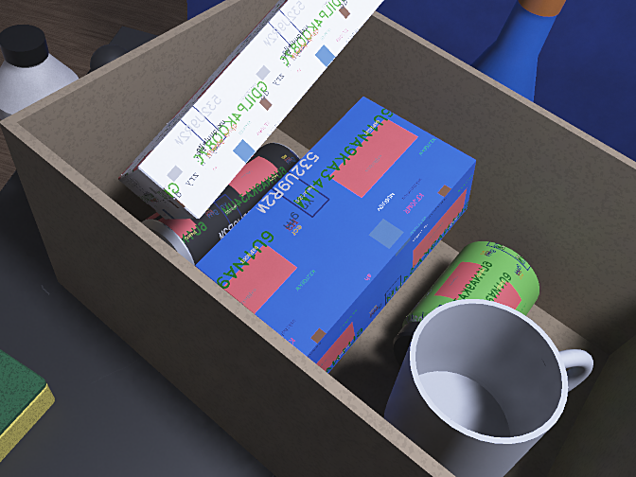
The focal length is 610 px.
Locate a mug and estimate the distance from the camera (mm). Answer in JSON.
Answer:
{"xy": [481, 386], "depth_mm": 404}

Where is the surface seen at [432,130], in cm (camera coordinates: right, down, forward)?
(9.0, -8.6, 48.1)

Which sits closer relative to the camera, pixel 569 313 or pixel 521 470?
pixel 521 470

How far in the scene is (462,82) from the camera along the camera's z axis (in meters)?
0.437

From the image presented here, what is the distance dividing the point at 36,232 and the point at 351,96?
285mm

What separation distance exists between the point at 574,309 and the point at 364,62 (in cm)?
26.4

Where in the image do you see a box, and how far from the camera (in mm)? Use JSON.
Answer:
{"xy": [343, 230], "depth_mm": 377}

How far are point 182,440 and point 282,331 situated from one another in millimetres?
131

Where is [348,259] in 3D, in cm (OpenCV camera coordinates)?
(1.9, 1.3, 36.7)

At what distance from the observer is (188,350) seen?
36.8cm

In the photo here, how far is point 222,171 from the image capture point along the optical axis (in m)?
0.310

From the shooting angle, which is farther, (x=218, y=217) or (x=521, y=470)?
(x=521, y=470)

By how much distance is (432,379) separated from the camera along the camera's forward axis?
1.328ft

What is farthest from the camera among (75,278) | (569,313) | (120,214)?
(569,313)

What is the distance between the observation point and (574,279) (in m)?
0.480

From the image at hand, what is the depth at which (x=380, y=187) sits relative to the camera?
1.275 feet

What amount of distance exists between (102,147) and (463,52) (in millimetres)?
602

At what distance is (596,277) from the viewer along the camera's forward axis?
1.528ft

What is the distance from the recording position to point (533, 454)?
44.6cm
